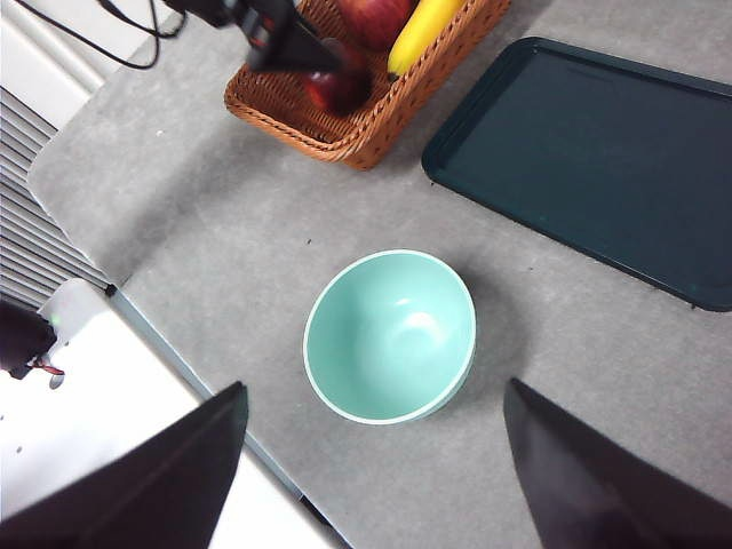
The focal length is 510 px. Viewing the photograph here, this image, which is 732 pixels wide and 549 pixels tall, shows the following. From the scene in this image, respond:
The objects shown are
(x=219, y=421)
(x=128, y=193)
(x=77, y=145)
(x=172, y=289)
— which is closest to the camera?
(x=219, y=421)

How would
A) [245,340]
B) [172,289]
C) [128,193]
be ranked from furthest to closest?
[128,193]
[172,289]
[245,340]

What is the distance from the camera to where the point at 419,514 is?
0.33m

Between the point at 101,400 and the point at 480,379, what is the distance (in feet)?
1.12

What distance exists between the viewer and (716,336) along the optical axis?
1.024ft

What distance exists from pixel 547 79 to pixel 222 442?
430 millimetres

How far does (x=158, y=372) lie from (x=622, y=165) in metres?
0.42

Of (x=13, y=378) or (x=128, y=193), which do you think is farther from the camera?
(x=128, y=193)

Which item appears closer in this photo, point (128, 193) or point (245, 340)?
point (245, 340)

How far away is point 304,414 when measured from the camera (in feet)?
1.28

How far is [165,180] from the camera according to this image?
583mm

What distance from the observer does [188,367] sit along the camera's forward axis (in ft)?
1.48

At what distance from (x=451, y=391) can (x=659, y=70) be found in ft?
0.99

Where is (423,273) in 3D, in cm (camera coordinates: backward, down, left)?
(-36.9, 0.1, -3.5)

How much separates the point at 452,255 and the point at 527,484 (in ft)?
1.00

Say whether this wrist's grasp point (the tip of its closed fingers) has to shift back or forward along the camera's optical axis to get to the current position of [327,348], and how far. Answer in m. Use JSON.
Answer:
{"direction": "forward", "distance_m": 0.237}

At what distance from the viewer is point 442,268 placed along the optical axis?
1.118 ft

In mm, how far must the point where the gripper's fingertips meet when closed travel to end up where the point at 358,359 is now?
258

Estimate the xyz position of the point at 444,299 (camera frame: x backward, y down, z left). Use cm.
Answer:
(-37.4, 1.9, -5.0)

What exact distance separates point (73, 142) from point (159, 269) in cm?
30.5

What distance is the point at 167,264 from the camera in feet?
1.71

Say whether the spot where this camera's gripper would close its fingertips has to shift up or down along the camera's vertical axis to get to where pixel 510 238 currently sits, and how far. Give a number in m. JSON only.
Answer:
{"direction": "up", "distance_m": 0.056}

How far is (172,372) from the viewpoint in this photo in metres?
0.45

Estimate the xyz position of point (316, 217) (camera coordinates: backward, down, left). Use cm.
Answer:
(-47.5, -5.1, 5.4)

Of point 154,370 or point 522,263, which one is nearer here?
point 522,263

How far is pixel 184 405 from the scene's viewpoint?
43.2 centimetres

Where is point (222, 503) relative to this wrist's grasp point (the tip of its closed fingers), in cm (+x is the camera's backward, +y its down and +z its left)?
(1.6, 1.8, 3.3)
